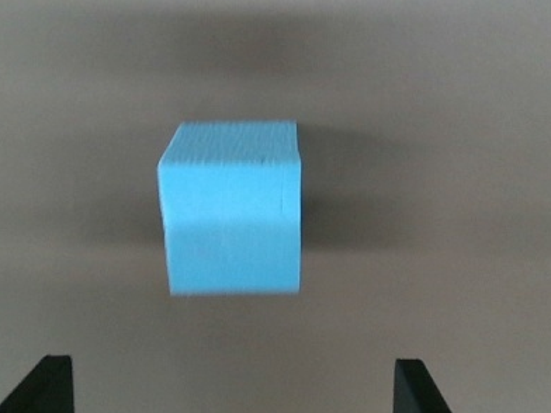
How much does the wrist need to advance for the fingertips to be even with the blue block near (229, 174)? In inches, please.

2.3 inches.

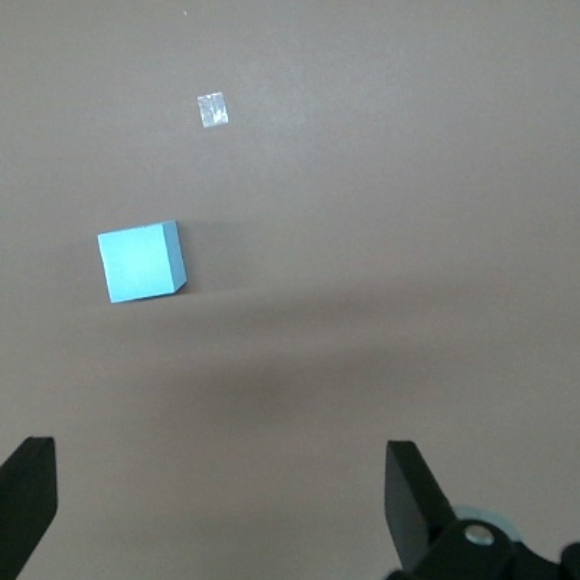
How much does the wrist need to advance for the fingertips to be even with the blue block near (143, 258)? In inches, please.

12.6 inches.

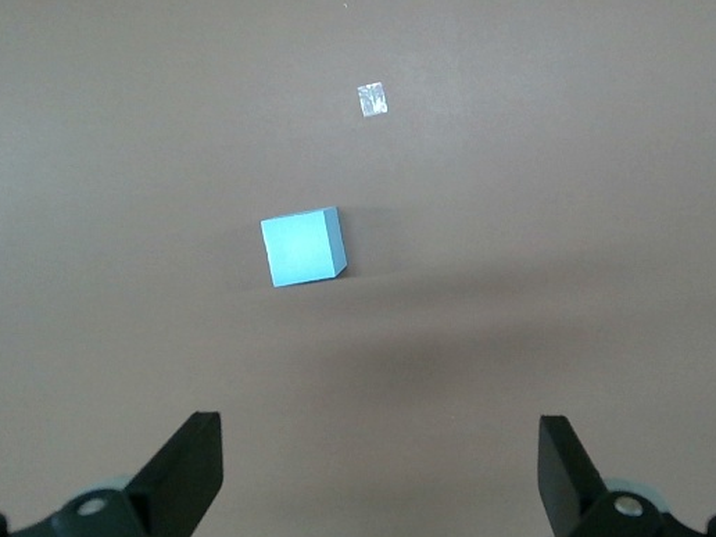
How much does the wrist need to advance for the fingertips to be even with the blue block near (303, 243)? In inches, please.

12.5 inches.

